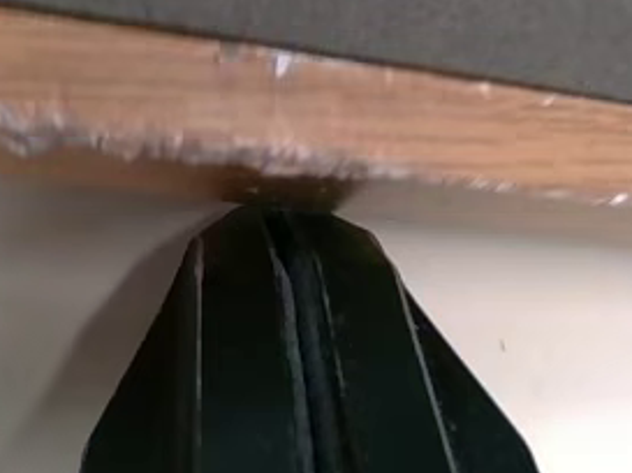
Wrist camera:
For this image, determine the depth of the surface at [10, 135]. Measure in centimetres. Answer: 6.3
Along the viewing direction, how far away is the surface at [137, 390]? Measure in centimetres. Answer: 6.8
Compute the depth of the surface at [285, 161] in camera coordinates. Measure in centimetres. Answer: 7.0
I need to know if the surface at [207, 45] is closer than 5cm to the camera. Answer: no
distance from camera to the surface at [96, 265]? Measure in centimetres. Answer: 9.8
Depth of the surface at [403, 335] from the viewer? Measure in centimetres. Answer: 6.9
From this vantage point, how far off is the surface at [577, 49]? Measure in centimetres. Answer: 8.7
